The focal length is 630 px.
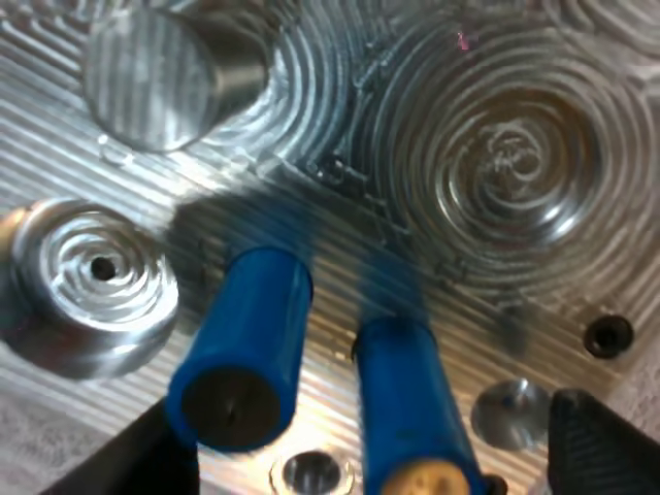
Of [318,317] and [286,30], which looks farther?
[318,317]

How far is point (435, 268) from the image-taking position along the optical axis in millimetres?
129

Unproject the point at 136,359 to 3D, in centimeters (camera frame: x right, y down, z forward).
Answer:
(-4.4, 2.3, 14.0)

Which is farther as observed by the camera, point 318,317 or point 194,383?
point 318,317

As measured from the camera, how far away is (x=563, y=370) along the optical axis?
5.45 inches

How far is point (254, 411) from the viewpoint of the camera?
0.088 m

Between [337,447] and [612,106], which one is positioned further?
[337,447]

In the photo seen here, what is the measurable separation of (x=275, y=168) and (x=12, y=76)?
0.052 meters

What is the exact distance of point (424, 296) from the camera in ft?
0.431

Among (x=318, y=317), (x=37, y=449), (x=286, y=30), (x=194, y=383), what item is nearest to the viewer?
(x=194, y=383)

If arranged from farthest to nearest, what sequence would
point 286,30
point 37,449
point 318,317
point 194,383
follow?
point 37,449
point 318,317
point 286,30
point 194,383

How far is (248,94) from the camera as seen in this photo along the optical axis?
0.101 metres

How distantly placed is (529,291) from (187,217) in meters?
0.072

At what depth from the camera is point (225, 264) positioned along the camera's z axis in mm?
129

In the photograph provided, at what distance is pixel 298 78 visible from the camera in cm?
11.5

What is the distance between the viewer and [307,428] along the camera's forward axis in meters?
0.145

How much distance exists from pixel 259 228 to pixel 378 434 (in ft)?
0.161

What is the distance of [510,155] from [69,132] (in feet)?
0.279

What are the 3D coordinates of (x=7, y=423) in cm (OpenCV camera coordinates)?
(-10.9, 5.5, 20.8)

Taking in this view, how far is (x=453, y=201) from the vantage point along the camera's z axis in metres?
0.125

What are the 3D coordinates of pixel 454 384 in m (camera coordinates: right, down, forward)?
(0.026, 0.028, 0.139)

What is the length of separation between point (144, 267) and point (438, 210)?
0.204 feet

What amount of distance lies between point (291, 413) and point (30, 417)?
15.4cm
